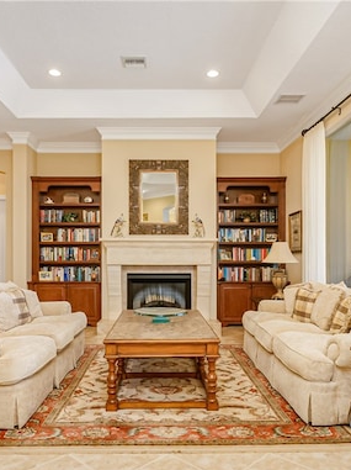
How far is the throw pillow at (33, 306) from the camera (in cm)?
427.3
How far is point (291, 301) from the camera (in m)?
4.561
